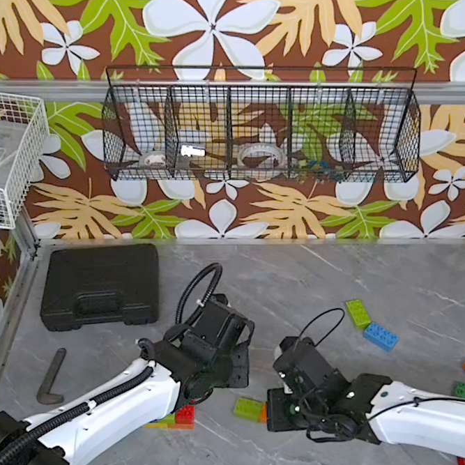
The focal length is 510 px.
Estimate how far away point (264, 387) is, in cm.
99.0
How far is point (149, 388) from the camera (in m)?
0.572
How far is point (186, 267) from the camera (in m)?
1.196
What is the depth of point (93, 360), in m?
1.030
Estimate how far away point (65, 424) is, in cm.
49.0
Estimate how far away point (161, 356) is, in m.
0.632
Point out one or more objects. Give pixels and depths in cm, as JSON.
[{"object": "black plastic tool case", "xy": [77, 291], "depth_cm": 105.9}, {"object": "grey allen key", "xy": [44, 394], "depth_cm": 97.2}]
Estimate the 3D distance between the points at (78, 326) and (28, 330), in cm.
11.2
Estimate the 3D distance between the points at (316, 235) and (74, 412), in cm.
88.0
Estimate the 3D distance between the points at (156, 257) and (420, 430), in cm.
75.5
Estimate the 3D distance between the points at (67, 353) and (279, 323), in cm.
44.2
